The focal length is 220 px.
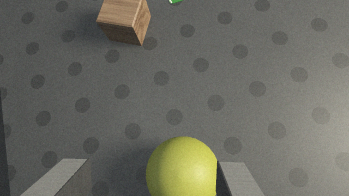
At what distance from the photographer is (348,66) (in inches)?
8.36

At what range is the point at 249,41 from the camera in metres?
0.229

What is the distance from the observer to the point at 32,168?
0.214 metres

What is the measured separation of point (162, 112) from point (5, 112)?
164mm

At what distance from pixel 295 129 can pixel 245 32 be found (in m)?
0.107

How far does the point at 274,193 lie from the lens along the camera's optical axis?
189mm

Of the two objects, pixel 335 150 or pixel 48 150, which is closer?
pixel 335 150

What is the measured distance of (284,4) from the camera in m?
0.236

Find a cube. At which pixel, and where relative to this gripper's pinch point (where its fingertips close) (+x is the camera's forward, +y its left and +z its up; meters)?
[124,21], offset (0.110, 0.037, 0.103)

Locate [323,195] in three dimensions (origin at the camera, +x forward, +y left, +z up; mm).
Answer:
(185, -124, -81)

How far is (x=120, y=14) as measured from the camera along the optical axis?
8.18 inches

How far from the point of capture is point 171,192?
0.146 meters

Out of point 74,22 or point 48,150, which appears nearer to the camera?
point 48,150

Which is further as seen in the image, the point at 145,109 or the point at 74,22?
the point at 74,22

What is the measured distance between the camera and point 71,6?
26.1 cm

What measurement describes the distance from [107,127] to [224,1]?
7.15 inches

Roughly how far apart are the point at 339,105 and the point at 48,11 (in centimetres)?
32.2

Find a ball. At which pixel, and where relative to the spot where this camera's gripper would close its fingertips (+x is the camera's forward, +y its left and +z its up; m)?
[181,169], offset (0.052, -0.014, -0.014)

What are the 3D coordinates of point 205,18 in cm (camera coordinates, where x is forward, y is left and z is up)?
(24.1, -3.3, 8.6)
